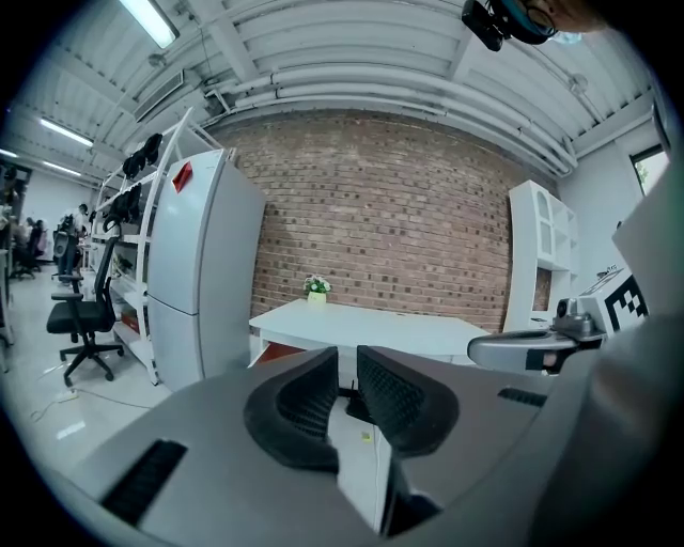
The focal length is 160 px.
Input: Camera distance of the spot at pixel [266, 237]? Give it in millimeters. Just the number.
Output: 1176
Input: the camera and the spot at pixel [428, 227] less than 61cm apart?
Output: no
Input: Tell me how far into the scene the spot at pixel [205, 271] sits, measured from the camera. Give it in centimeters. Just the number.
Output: 67.1
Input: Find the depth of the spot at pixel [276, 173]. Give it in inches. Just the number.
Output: 46.2
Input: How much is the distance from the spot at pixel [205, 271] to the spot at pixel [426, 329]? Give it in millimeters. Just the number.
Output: 1192
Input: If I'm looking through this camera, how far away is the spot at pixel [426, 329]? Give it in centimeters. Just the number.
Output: 78.5
